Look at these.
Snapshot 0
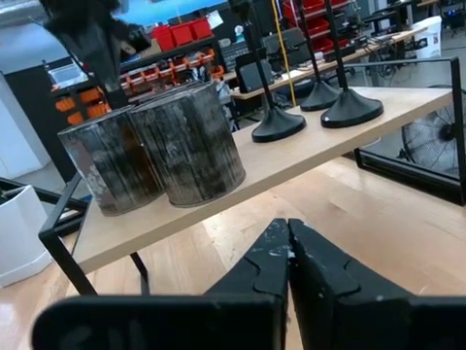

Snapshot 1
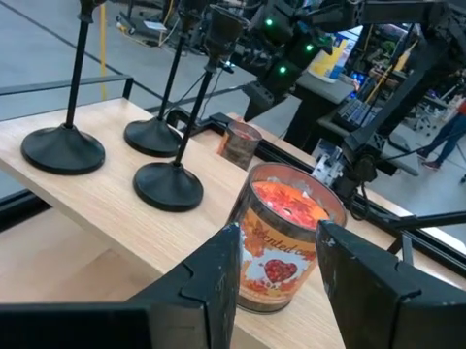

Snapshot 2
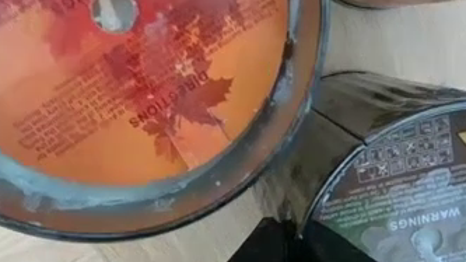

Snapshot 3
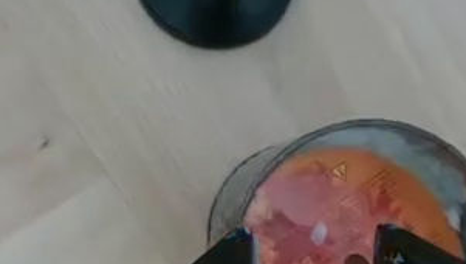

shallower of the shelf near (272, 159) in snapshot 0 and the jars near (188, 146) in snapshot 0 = The jars
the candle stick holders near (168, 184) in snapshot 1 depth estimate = 30 centimetres
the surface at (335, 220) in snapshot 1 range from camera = 22 centimetres
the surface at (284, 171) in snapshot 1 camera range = 25 centimetres
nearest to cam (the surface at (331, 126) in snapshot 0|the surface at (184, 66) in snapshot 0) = The surface at (331, 126) in snapshot 0
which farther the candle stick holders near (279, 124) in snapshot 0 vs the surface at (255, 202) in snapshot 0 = The surface at (255, 202) in snapshot 0
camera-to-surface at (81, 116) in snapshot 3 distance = 21 centimetres
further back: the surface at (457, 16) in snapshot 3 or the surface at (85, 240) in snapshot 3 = The surface at (85, 240) in snapshot 3
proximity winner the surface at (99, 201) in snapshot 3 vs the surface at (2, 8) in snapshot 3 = The surface at (2, 8) in snapshot 3
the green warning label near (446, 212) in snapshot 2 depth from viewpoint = 13 centimetres
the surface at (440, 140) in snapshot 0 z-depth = 187 centimetres
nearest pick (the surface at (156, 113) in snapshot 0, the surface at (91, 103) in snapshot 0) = The surface at (156, 113) in snapshot 0
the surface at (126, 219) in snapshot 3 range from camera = 35 centimetres
